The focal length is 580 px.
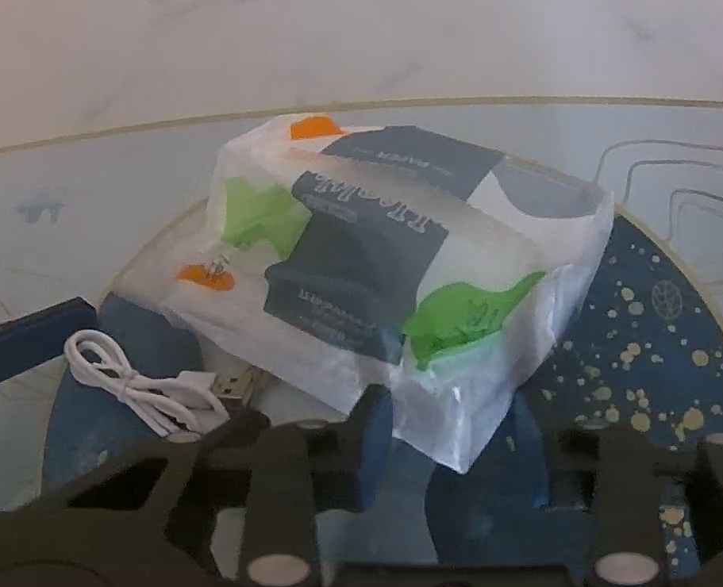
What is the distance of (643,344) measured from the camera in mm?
166

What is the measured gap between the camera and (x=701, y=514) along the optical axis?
2.81 inches

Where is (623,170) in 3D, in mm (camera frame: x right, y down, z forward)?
(93, -44, 192)

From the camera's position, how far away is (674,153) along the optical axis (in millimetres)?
191

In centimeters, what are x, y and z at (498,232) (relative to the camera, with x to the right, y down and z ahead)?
(3.1, -1.4, 13.3)

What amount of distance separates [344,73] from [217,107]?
0.058 meters

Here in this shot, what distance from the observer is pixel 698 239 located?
17.5cm

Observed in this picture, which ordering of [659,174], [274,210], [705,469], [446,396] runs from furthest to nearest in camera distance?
[659,174]
[274,210]
[446,396]
[705,469]

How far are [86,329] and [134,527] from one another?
0.497ft

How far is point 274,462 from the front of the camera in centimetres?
8.6

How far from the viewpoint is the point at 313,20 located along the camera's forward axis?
0.262 metres

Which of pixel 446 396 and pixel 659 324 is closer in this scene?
pixel 446 396

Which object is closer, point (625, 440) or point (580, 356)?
point (625, 440)

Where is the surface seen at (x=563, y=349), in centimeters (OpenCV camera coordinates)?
(6.1, 1.7, 17.1)

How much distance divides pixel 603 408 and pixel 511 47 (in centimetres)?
15.4

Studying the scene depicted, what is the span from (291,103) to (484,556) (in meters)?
0.188

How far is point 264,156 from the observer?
0.160 meters

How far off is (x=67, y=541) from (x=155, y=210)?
189 millimetres

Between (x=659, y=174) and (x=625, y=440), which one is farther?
(x=659, y=174)

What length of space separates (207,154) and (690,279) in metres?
0.192

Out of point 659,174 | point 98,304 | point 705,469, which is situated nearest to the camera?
point 705,469

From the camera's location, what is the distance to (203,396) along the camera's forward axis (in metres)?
0.174

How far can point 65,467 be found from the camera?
0.627 ft
